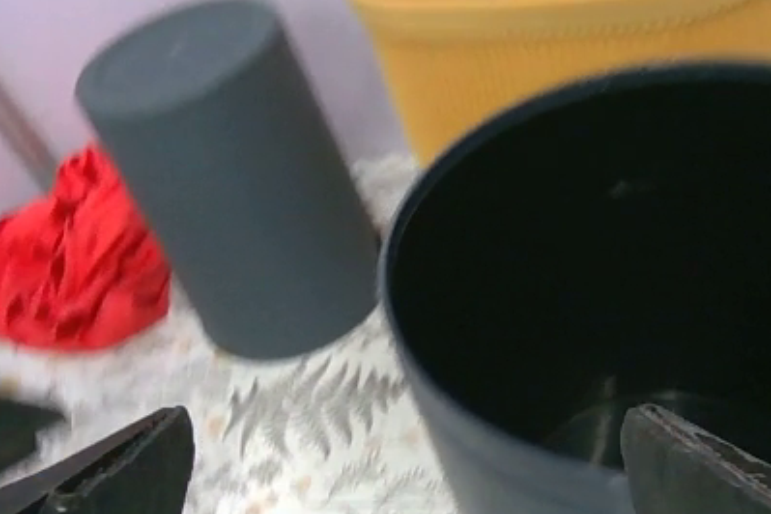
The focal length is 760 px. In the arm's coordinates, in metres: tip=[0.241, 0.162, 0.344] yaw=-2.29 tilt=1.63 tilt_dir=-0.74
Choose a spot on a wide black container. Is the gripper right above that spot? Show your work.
Wide black container: at (762, 250)
Where the gripper would land: below the image
Offset right in the image ≈ 0.138 m
Offset up in the image ≈ 0.203 m
Image right, in the arm's axes = (cos(yaw), sin(yaw)) = (cos(-2.29), sin(-2.29)) = (-0.659, -0.752)
Image up, in the arm's axes = (-sin(yaw), cos(yaw)) = (0.752, -0.659)
Move = offset right × image right + offset up × image up = 0.138 × (-0.659, -0.752) + 0.203 × (0.752, -0.659) = (0.062, -0.238) m
New position = tip + move = (0.241, 0.162) + (0.062, -0.238) = (0.303, -0.076) m
Length of the move = √(0.062² + (-0.238)²) = 0.246 m
Lined up (within 0.02 m)? 0.246 ≥ 0.02, so no
